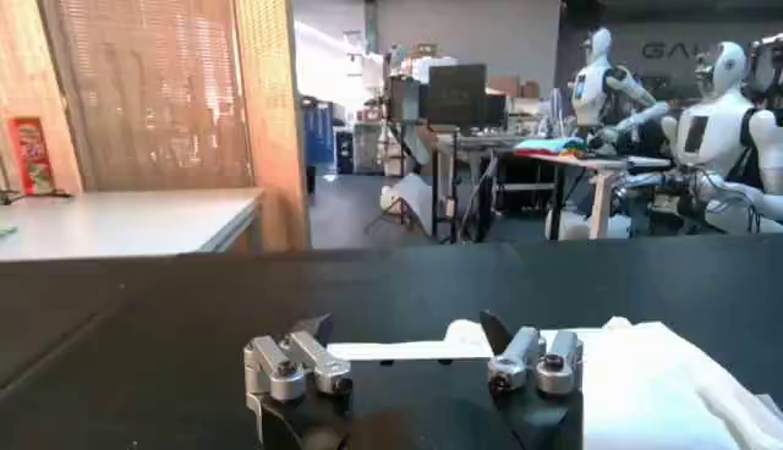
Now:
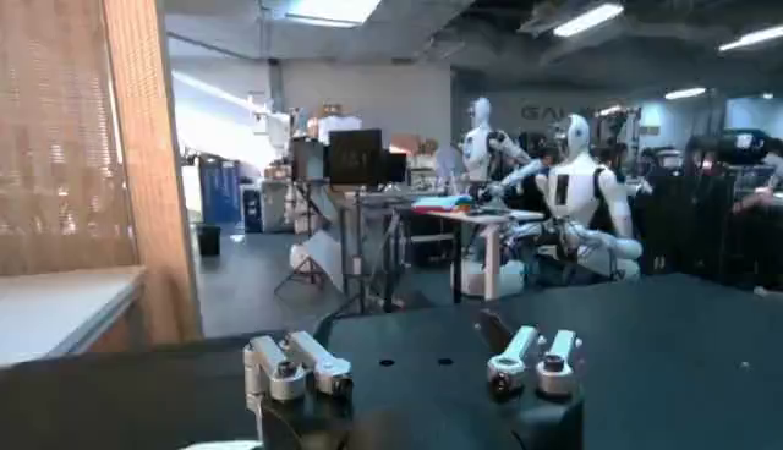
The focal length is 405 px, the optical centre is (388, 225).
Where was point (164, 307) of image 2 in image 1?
[279, 228]
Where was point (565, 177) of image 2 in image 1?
[703, 120]
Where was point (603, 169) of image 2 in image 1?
[759, 109]
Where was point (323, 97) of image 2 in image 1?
[418, 36]
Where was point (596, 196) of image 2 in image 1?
[743, 142]
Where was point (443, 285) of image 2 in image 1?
[537, 235]
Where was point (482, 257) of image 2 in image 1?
[587, 206]
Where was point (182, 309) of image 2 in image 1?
[296, 231]
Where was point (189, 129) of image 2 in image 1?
hidden
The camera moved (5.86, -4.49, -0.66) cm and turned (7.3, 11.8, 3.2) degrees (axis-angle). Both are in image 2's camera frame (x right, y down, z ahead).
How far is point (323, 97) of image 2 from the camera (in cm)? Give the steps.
In image 1: (418, 36)
Lens distortion: small
Corrected for the turn = (418, 36) rotated by (-7.3, -11.8, -3.2) degrees = (326, 95)
Parallax in x = 326 - 323 = 3 px, too small to triangulate
Depth by eye: about 673.8 cm
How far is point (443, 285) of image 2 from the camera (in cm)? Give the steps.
In image 1: (537, 235)
Lens distortion: small
Corrected for the turn = (537, 235) rotated by (-7.3, -11.8, -3.2) degrees = (450, 280)
Parallax in x = 450 - 443 = 7 px, too small to triangulate
Depth by eye: about 361.4 cm
